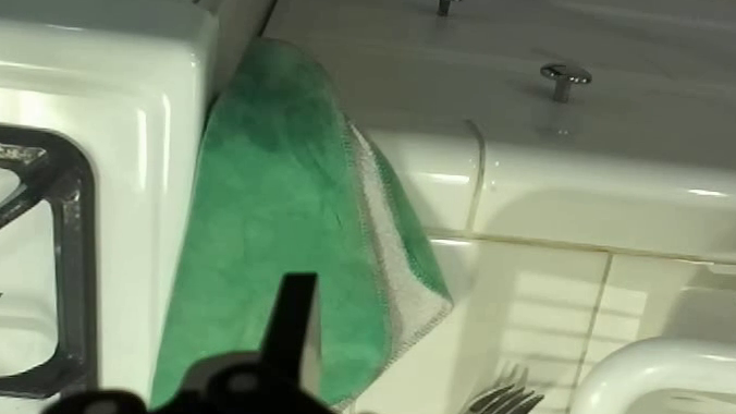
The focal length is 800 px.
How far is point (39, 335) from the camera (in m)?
0.419
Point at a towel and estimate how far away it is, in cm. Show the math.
Position in the image: (298, 206)
Edge pixels: (189, 218), (438, 270)
Apparent size = sqrt((438 - 189)^2 + (270 - 218)^2) = 254 px
Physical size ≈ 11.2 cm
Distance = focal length * physical size / apparent size = 800 * 11.2 / 254 = 35.3 cm
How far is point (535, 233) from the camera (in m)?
0.365
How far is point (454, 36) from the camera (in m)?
0.596
